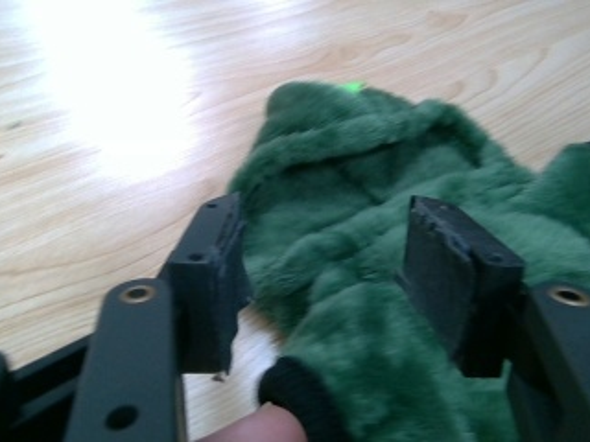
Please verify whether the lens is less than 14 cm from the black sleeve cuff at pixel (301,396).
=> yes
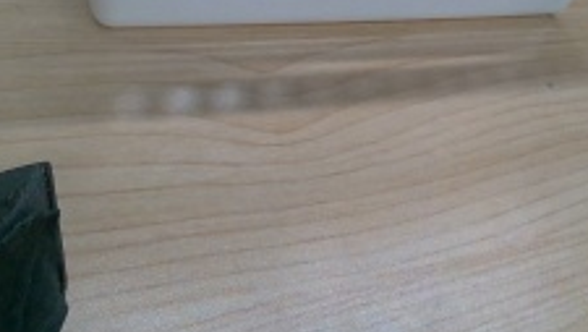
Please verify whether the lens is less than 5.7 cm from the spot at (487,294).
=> no
